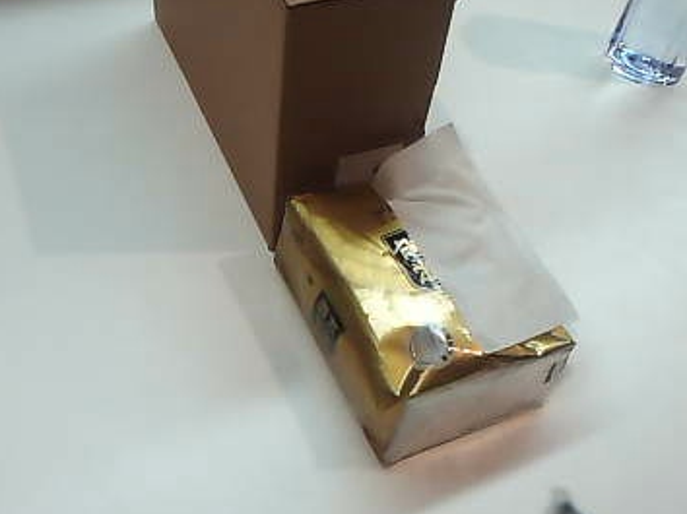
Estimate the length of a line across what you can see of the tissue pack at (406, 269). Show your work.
True span ~ 13.6 cm
Opposite edges: (363, 187), (488, 423)
Apparent span = sqrt((488 - 363)**2 + (423 - 187)**2) = 267 px
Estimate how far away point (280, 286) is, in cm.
49.6
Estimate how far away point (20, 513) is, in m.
0.39
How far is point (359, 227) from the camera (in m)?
0.45
